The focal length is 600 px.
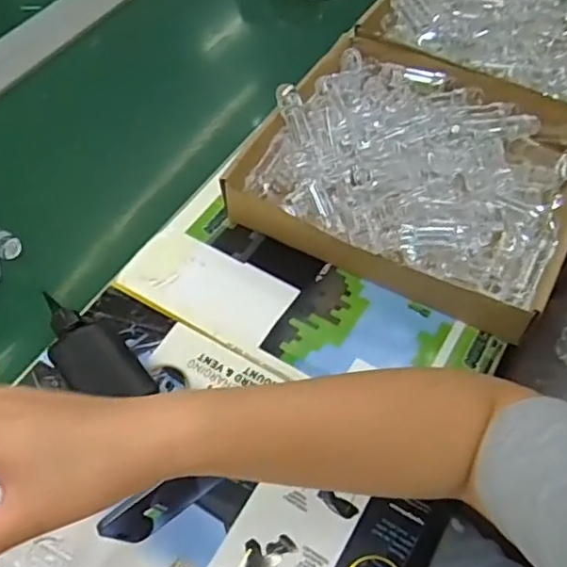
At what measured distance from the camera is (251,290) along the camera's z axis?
556mm

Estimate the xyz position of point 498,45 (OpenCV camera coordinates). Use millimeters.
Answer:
(251, -277, 698)

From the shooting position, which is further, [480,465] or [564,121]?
[564,121]

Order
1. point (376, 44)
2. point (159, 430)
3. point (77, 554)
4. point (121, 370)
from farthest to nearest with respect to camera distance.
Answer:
1. point (376, 44)
2. point (121, 370)
3. point (77, 554)
4. point (159, 430)

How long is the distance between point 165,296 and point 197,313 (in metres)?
0.035

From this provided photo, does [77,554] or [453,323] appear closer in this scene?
[77,554]

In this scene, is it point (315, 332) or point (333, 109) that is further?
point (333, 109)

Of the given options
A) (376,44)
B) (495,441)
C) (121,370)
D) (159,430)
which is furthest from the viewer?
(376,44)

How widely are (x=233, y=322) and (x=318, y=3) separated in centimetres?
56.1

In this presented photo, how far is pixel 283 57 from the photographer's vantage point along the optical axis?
0.925 meters

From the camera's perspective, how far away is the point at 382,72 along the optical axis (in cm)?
67.9

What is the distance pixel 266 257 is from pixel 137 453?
0.316m

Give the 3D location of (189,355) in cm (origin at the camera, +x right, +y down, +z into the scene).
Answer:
(-8.0, 6.2, 52.2)

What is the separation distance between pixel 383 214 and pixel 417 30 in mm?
276

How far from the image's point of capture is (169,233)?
0.596m

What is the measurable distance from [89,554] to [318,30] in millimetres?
751

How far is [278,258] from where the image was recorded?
0.584 meters

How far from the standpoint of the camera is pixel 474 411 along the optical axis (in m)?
0.363

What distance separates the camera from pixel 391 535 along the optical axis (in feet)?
1.422

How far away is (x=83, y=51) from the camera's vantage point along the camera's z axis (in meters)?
0.787

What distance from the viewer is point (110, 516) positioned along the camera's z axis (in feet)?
1.464

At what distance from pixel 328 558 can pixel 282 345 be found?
0.175 meters

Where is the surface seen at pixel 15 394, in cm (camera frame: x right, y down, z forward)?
(-13.3, 5.5, 30.4)
